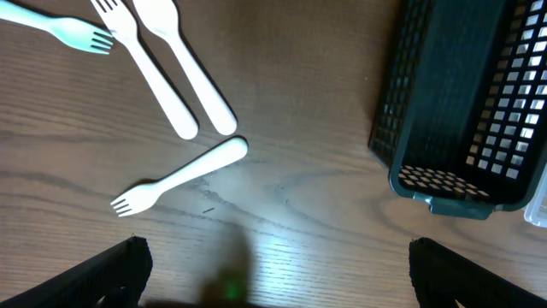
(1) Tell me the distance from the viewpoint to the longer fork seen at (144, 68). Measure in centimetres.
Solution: Close to 27 cm.
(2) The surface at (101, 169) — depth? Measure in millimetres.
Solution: Depth: 289 mm.
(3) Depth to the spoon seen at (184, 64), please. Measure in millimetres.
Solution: Looks like 269 mm.
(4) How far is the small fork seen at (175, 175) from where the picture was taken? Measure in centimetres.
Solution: It's roughly 29 cm from the lens.
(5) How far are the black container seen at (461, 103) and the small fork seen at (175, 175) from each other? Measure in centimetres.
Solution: It comes to 31 cm.
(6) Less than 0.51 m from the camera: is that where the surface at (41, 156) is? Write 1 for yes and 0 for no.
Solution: 1
